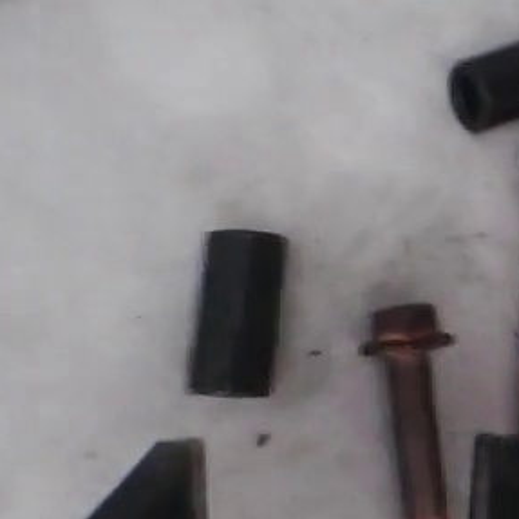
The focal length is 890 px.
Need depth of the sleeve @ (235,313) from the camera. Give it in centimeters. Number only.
18.7

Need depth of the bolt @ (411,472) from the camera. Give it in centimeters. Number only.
19.4

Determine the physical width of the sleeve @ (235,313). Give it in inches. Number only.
0.7

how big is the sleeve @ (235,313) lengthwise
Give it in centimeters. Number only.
3.5

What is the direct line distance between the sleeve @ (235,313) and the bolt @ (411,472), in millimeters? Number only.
52

